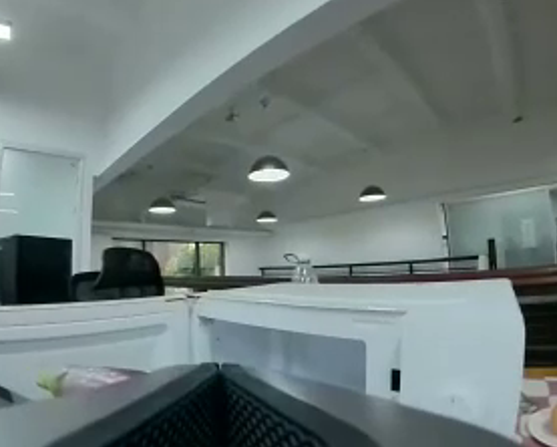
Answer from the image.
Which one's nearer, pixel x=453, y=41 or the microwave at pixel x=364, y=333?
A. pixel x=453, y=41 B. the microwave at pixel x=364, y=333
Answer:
B
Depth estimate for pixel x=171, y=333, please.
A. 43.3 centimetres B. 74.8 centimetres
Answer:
A
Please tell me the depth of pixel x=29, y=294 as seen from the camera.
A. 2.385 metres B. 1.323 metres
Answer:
B
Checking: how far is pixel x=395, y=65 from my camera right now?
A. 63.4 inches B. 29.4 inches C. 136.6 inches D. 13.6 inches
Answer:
C
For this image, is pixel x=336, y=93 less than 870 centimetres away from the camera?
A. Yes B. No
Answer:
A
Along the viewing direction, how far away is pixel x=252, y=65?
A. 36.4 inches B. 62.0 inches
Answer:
B
